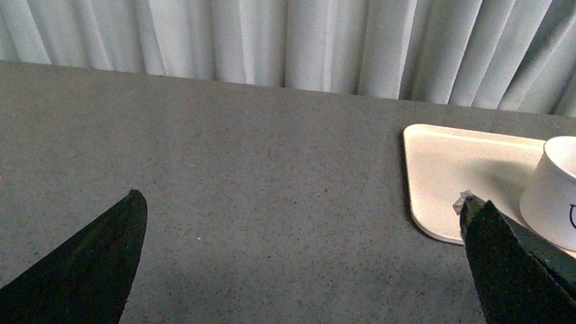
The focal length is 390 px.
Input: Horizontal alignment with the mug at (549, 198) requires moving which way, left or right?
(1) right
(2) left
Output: (1)
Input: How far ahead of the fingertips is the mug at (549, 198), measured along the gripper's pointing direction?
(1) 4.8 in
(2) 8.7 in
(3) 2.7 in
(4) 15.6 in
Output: (2)
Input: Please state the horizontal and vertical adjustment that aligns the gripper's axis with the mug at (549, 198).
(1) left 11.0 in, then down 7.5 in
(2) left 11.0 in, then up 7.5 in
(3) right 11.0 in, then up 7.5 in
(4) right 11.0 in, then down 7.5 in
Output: (4)
